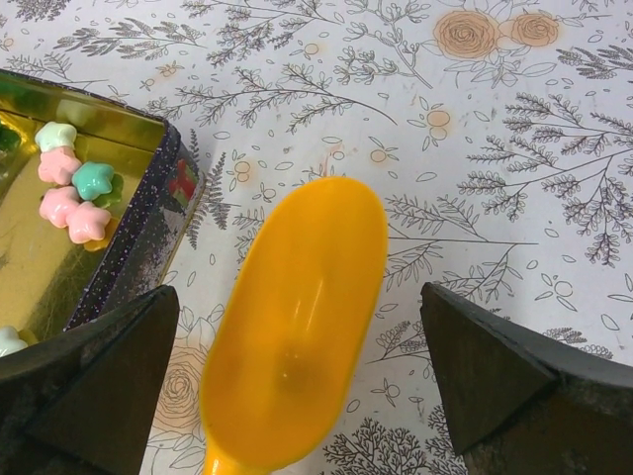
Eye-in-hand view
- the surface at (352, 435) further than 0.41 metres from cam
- no
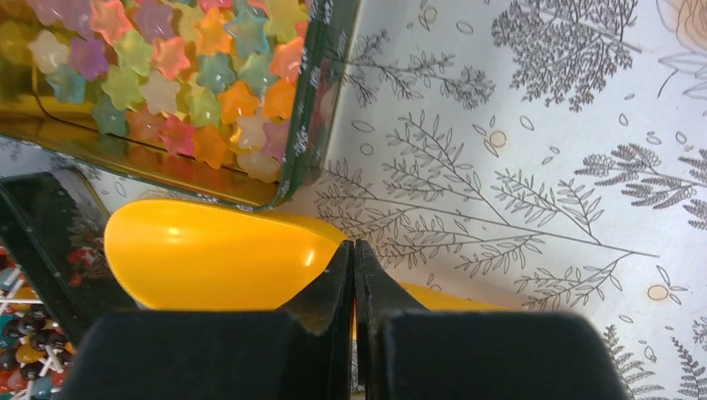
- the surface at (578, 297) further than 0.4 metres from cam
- no
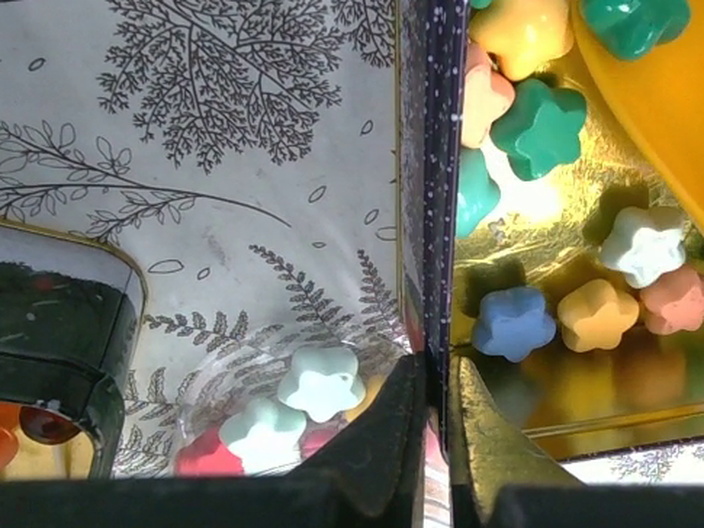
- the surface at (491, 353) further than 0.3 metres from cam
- no
